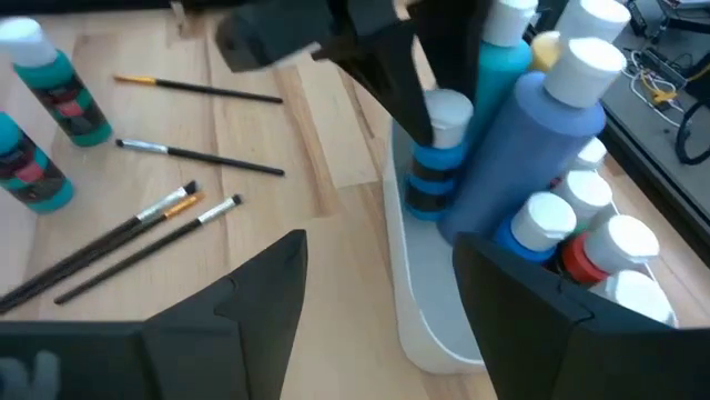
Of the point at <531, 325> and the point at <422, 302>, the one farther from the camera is the point at <422, 302>.
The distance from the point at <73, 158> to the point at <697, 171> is 2.154 meters.
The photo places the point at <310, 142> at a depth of 0.342 meters.
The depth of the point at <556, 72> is 0.172 meters.
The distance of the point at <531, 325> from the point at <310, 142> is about 0.294 meters.
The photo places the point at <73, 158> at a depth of 0.307 meters.
